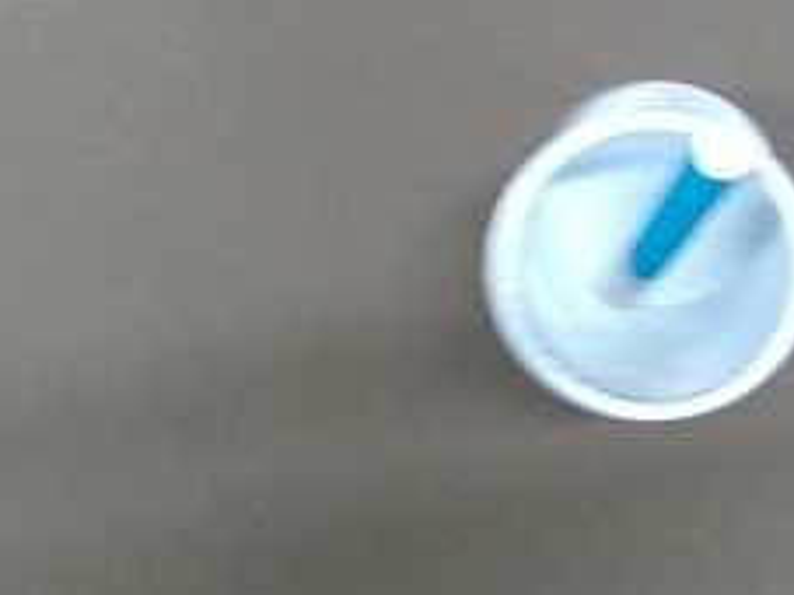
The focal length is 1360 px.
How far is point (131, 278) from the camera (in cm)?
49.4
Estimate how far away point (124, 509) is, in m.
0.515
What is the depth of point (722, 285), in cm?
46.2
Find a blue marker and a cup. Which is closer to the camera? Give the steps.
Blue marker: pixel (729, 152), depth ≈ 35.4 cm
Cup: pixel (687, 341), depth ≈ 43.5 cm
Depths: 35.4 < 43.5
Closer: blue marker
